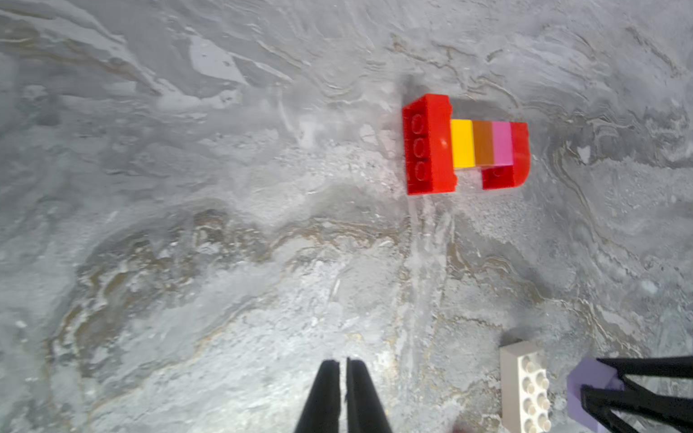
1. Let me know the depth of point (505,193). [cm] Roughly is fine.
It's roughly 27 centimetres from the lens.
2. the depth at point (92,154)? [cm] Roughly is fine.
Roughly 16 centimetres from the viewpoint.
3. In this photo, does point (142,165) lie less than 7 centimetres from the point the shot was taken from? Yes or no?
no
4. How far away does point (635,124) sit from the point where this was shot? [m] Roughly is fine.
The camera is 0.35 metres from point (635,124).
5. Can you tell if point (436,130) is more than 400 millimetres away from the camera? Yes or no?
no
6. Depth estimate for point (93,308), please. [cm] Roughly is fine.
The depth is 16 centimetres.
